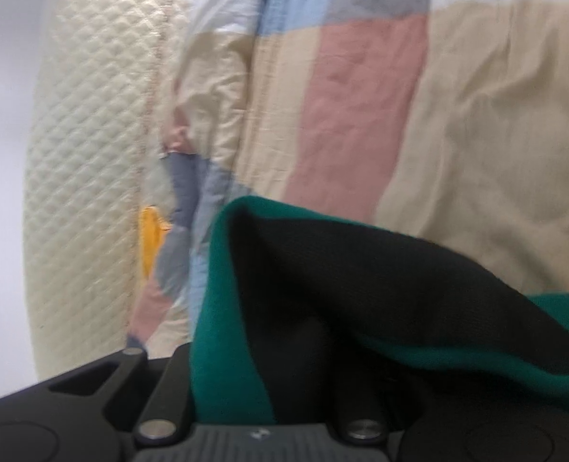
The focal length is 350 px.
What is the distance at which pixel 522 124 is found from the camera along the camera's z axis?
161 mm

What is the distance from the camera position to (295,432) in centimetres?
5.4

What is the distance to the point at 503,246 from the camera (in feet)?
0.578

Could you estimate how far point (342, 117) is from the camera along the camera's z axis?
333mm

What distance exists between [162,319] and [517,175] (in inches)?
29.26

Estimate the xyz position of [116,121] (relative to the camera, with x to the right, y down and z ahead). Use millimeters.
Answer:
(-469, -315, 886)

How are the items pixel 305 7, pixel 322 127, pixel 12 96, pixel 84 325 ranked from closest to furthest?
pixel 322 127
pixel 305 7
pixel 12 96
pixel 84 325

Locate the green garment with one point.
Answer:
(228, 320)

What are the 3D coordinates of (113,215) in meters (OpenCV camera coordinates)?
(-0.505, -0.048, 0.961)

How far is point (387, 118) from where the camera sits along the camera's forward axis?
0.279m

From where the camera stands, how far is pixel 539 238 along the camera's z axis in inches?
6.06

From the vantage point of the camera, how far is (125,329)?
1.077m

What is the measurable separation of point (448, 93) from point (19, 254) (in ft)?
4.183

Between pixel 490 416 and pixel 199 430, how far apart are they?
0.056 m

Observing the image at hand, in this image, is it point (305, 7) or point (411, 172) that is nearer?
point (411, 172)

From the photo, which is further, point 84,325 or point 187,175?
point 84,325

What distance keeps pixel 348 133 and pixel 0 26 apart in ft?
3.913

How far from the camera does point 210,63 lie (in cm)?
55.6
